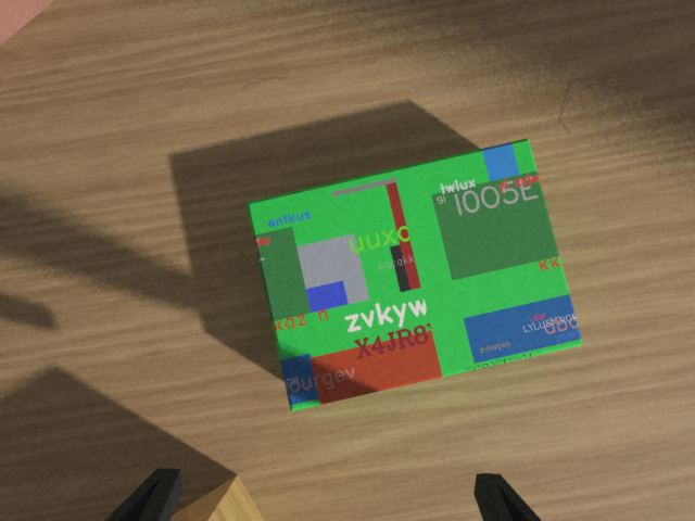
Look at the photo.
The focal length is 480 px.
### Give an estimate of the distance between point [3, 178] and the box at [412, 275].
A) 29 mm B) 14 mm C) 125 mm D) 60 mm
C) 125 mm

### Which one is farther, camera-wise: point [42, 296] or the box at [412, 275]?
A) point [42, 296] B) the box at [412, 275]
A) point [42, 296]

### At what distance from the camera does point [71, 492] appear?
A) 137 mm B) 89 mm
A) 137 mm

### Point [477, 21] — depth?
A) 145 mm B) 262 mm C) 80 mm D) 44 mm
A) 145 mm

### camera to point [106, 320] distance pls
A) 140 mm B) 551 mm C) 221 mm D) 349 mm
A) 140 mm

### Say how far point [71, 492] is from point [40, 487]. Use mm.
9 mm

